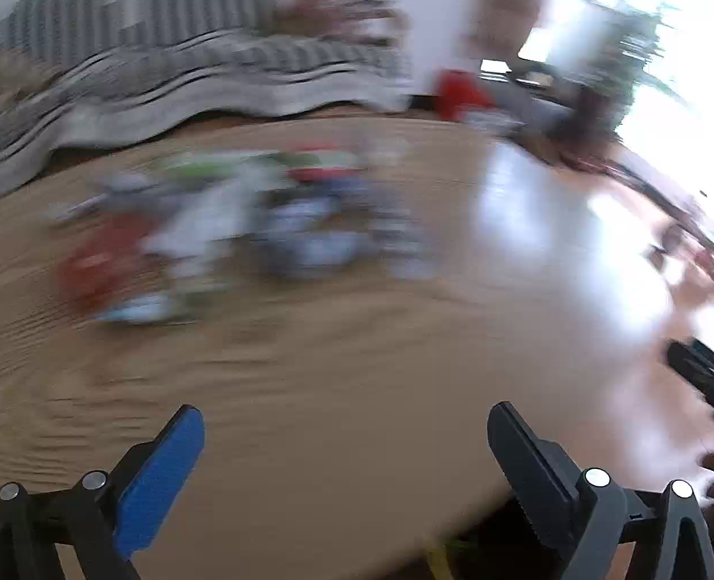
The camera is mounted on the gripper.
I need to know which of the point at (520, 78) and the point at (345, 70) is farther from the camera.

point at (520, 78)

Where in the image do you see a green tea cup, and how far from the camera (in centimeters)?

no green tea cup in this image

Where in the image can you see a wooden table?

(317, 393)

